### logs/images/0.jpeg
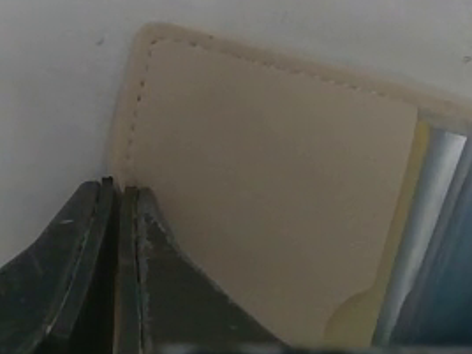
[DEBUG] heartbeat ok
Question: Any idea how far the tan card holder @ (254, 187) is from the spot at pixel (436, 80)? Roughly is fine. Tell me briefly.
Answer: About 45 millimeters.

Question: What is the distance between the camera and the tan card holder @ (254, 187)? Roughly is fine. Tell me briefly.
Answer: 157 millimeters or so.

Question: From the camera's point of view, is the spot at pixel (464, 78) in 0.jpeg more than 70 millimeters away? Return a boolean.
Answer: true

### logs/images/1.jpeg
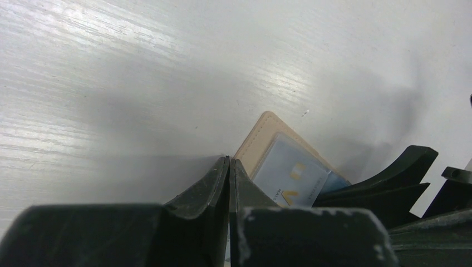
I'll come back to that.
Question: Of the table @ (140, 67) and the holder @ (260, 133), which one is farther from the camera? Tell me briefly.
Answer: It's the holder.

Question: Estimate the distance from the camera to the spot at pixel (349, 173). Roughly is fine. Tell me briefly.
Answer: It's 211 millimeters away.

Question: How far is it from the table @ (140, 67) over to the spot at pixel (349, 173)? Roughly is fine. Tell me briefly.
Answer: Roughly 185 millimeters.

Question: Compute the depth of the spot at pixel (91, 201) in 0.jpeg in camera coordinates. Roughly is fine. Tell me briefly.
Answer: 129 millimeters from the camera.

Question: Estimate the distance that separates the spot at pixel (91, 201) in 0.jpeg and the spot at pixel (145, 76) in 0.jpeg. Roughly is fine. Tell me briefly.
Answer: Roughly 32 millimeters.

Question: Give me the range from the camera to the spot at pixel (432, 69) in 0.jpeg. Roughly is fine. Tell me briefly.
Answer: 165 millimeters, roughly.

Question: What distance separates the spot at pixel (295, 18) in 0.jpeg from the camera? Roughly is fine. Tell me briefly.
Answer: 154 millimeters from the camera.

